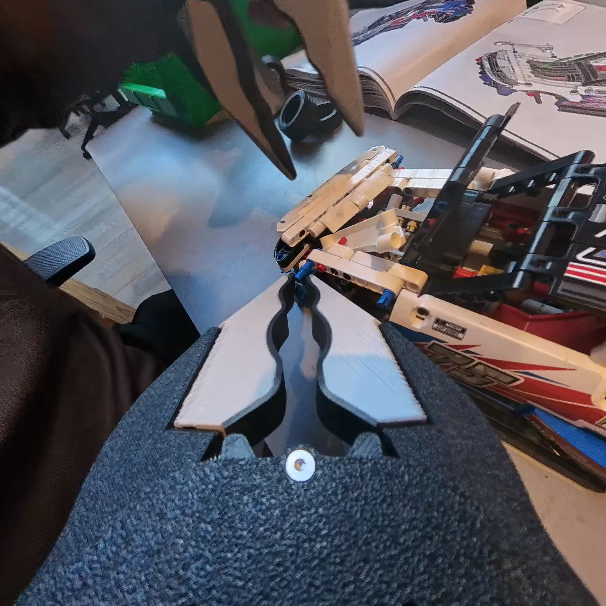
Q1. From where this photo was taken, how far away is the black tyre at pixel (305, 115) in cm? Round it.
A1. 26 centimetres.

Q2. Farther one, the green bin at pixel (170, 88) or point (21, 442)?
A2. The green bin at pixel (170, 88).

Q3. Camera distance of the small blue pin at pixel (303, 272) in cm? Round it.
A3. 14 centimetres.

Q4. Kindly provide the distance between the hood panel at pixel (337, 200) and point (30, 232). Measure in cm. Round it.
A4. 301 centimetres.

Q5. I'm checking: the hood panel at pixel (337, 200) further than 7.1 centimetres from the camera? Yes or no?
A5. Yes.

Q6. What depth does the camera see point (244, 102) at in cm? Round it.
A6. 15 centimetres.

Q7. Depth reading at point (333, 220) in cm? Round it.
A7. 16 centimetres.

Q8. Check which of point (22, 62) and point (30, 232) is farther from the camera.
A8. Point (30, 232).

